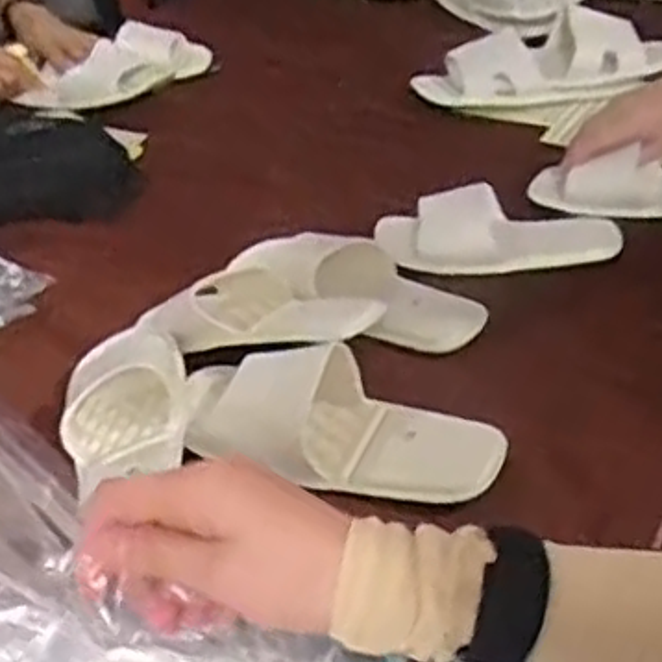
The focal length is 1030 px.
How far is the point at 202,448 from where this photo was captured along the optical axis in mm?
782

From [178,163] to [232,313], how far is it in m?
0.358

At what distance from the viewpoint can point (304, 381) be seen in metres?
0.817

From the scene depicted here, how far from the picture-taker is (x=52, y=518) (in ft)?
1.332

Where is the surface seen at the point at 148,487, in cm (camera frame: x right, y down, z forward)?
(-7.0, 6.1, 40.1)

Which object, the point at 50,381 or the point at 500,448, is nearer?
the point at 500,448

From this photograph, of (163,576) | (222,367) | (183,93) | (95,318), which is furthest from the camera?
(183,93)

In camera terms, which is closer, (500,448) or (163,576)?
(163,576)

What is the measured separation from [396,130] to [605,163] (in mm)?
233

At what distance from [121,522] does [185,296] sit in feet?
1.605

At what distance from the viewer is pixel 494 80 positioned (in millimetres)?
1238

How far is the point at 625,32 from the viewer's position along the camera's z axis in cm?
129.9

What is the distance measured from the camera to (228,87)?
52.42 inches

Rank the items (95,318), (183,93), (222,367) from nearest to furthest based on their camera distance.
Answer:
(222,367)
(95,318)
(183,93)

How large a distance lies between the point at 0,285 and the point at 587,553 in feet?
2.400

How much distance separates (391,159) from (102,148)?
0.322m

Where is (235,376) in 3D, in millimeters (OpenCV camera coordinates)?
(-76, 39, 849)

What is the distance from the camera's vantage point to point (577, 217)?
40.60 inches

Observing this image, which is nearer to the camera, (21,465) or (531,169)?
(21,465)

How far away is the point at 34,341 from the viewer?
3.188 feet

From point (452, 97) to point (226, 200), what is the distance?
0.295 metres

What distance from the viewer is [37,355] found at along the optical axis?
0.963 meters

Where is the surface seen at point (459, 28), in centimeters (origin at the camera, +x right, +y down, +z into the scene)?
(18.3, -41.5, 151.6)
